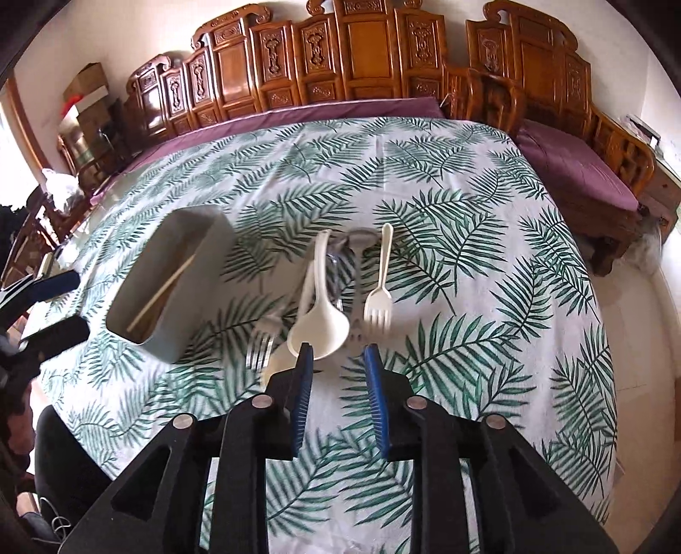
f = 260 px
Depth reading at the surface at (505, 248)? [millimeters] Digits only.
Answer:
275
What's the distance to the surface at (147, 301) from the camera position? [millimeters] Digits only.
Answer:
303
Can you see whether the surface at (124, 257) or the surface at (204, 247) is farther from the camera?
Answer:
surface at (124, 257)
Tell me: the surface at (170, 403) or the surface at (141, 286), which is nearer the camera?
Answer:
surface at (170, 403)
